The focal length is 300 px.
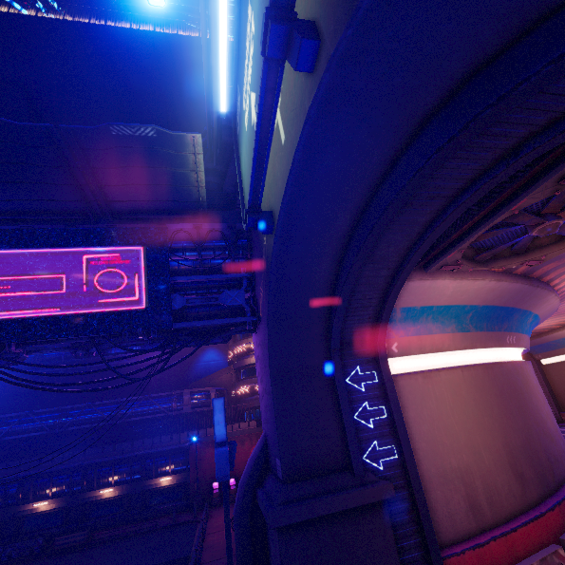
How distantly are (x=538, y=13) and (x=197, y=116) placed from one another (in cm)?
7723

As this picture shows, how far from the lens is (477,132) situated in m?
5.44

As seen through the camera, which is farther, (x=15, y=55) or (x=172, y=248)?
(x=15, y=55)

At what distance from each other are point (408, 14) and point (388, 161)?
146 inches

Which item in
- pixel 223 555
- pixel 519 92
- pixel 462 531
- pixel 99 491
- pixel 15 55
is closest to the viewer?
pixel 519 92

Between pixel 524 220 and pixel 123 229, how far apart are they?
1443cm

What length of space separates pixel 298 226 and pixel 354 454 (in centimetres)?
857

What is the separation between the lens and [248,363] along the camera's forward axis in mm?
35480

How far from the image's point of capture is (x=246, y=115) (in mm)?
9386

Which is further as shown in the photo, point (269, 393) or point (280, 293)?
point (269, 393)

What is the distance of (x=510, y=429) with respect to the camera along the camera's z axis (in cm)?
1461

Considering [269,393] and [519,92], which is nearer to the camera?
[519,92]

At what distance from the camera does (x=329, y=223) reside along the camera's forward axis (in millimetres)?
9376

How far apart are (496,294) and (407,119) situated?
40.8ft

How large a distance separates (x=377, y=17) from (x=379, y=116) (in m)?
2.24

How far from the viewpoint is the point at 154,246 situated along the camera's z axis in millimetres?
13028

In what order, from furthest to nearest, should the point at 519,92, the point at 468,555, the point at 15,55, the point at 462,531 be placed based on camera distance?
the point at 15,55, the point at 462,531, the point at 468,555, the point at 519,92

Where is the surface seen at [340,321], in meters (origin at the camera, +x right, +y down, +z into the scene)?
(2.31, 1.56, 12.01)

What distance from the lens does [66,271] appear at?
1224 centimetres

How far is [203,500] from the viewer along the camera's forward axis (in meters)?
28.6

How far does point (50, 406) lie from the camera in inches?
1547

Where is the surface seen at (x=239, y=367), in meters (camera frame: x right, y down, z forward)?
(-5.06, 10.10, 36.16)

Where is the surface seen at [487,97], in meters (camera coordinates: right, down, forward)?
(3.32, -2.99, 4.88)
